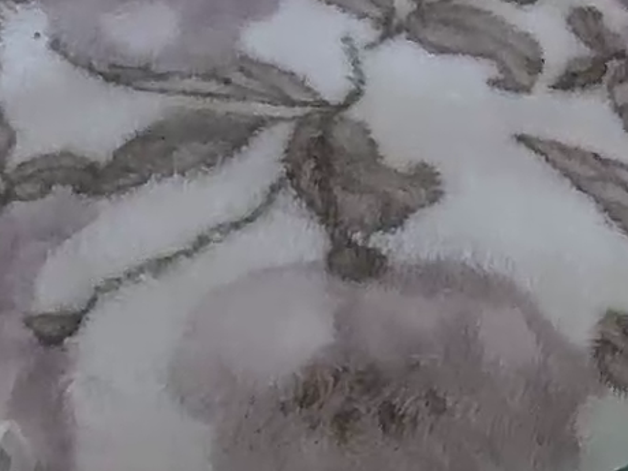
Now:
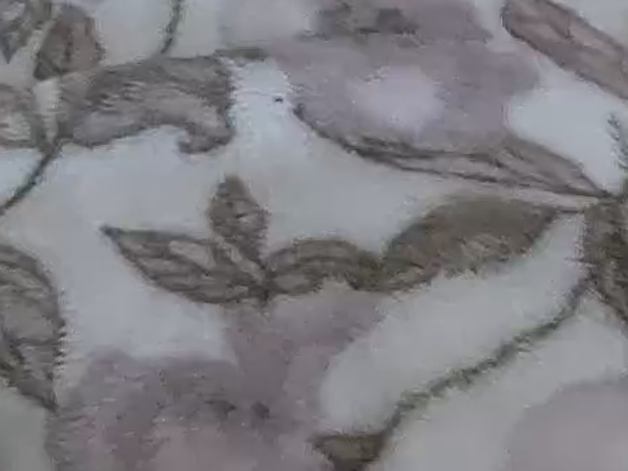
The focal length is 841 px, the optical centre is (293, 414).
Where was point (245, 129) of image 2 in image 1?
[7, 62]
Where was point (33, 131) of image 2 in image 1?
out of view
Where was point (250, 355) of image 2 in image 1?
out of view
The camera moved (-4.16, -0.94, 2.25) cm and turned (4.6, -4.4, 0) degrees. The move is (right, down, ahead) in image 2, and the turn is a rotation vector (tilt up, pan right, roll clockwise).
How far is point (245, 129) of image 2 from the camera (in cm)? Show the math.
Same point in image 1: (7, 62)
Lens distortion: too large to triangulate
Estimated depth ≈ 16.2 cm
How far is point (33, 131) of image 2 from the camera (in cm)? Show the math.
Same point in image 1: out of view, so can't triangulate
Estimated depth ≈ 16.2 cm
